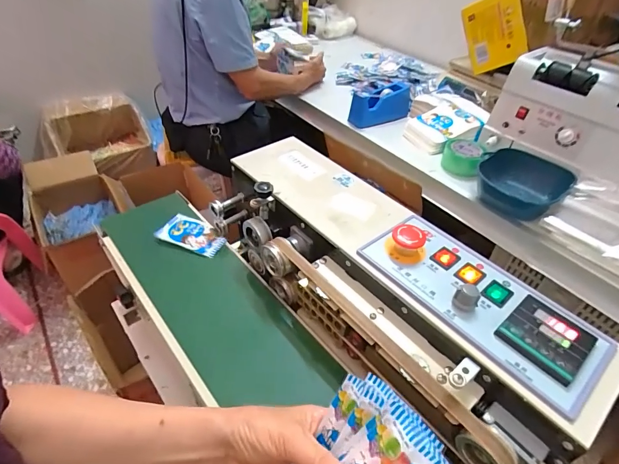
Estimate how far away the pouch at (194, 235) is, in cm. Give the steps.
Opposite edges: (165, 223), (223, 246)
True size: about 10.1 cm
Size in the image = sqrt((223 - 165)^2 + (246 - 223)^2) = 62 px
Focal length: about 370 px
Distance from the camera = focal length * true size / size in the image = 370 * 10.1 / 62 = 60.3 cm
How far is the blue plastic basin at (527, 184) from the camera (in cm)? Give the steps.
Opposite edges: (479, 163), (561, 199)
True size: about 21.8 cm
Size in the image = sqrt((561 - 479)^2 + (199 - 163)^2) = 90 px
Distance from the camera = focal length * true size / size in the image = 370 * 21.8 / 90 = 89.6 cm
